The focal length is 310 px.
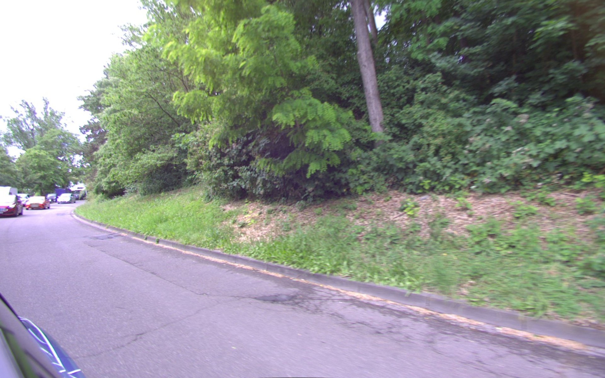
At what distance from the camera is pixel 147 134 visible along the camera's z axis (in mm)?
21457

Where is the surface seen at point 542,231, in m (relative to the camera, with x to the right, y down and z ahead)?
(3.44, 0.60, 4.43)

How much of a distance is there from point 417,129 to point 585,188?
3662 millimetres

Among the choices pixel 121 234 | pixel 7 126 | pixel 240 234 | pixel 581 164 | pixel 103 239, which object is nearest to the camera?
pixel 581 164

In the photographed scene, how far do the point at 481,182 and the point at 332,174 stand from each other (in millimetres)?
3247

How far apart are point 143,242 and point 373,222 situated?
24.1ft

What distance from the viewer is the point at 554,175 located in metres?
5.58

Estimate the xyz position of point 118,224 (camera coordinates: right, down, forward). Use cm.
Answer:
(-758, 150, 1329)

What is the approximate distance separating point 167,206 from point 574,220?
1449cm

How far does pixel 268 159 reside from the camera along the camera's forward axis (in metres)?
9.30

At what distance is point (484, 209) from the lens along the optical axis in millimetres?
5624

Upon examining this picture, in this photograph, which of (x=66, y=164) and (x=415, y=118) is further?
(x=66, y=164)

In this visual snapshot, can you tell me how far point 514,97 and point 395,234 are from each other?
3574mm

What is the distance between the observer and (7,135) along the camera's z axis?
6720cm

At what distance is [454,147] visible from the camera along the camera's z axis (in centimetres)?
663

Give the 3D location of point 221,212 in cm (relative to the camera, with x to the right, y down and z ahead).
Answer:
(-250, 79, 1027)

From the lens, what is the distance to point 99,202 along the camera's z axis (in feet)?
93.4

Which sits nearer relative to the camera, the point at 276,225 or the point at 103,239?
the point at 276,225

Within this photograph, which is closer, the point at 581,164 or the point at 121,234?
the point at 581,164

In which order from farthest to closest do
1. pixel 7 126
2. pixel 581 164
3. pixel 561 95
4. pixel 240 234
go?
1. pixel 7 126
2. pixel 240 234
3. pixel 561 95
4. pixel 581 164

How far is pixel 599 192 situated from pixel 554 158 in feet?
2.88

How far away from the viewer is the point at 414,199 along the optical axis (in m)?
6.62

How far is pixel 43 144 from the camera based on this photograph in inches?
2677
